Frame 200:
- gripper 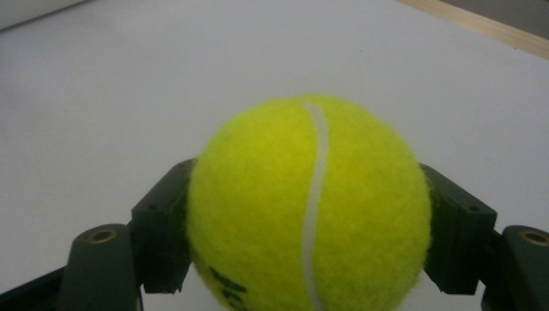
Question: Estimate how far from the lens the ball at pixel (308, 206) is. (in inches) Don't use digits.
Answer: two inches

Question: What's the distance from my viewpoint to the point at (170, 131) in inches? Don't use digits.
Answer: eight inches

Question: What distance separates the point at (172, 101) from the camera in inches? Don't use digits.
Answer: nine inches

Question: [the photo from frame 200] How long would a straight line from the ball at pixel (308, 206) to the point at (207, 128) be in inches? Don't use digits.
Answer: seven inches

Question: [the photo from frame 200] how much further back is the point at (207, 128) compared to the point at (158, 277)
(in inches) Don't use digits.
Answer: six inches

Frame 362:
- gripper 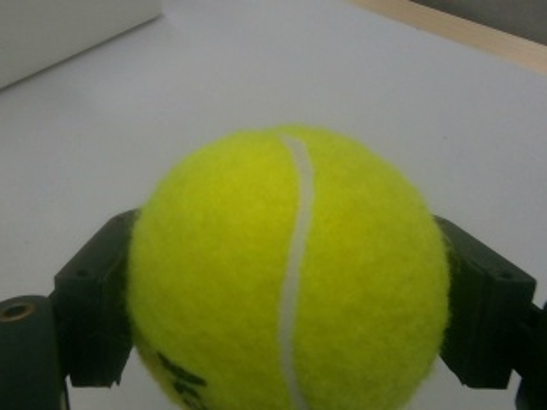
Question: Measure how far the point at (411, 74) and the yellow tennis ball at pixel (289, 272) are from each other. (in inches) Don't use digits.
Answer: twelve inches

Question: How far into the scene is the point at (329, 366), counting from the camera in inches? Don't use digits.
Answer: two inches

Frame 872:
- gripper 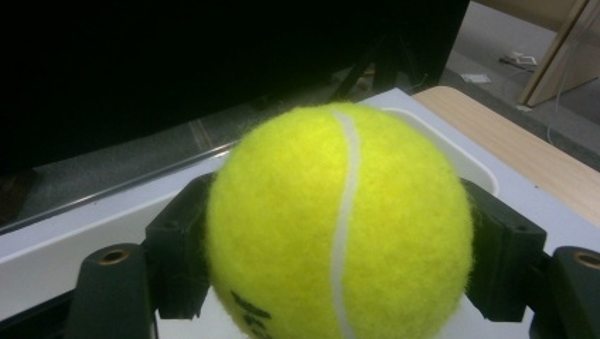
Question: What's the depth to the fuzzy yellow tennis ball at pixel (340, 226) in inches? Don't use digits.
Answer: two inches

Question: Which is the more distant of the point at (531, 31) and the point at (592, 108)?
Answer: the point at (531, 31)

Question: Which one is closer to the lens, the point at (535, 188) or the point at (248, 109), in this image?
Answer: the point at (535, 188)

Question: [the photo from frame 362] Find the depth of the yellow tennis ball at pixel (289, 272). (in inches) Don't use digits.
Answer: two inches

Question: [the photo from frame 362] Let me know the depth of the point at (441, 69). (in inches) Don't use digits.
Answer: twelve inches

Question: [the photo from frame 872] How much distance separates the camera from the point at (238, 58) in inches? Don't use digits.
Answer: forty-two inches

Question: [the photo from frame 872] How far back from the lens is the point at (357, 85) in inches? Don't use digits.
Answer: sixty-four inches

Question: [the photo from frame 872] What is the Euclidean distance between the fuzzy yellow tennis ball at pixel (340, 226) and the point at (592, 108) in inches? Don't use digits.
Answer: seventy-six inches

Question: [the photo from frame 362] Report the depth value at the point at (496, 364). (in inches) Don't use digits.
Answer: three inches

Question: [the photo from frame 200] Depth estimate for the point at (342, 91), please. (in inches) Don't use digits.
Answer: ten inches

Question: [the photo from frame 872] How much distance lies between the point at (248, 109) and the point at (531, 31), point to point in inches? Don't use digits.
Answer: seventy-two inches

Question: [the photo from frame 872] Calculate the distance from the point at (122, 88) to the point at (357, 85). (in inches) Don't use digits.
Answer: forty-four inches

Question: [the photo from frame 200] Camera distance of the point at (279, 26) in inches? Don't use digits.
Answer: twelve inches

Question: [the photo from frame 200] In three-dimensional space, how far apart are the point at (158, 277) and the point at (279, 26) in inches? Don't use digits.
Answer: eleven inches

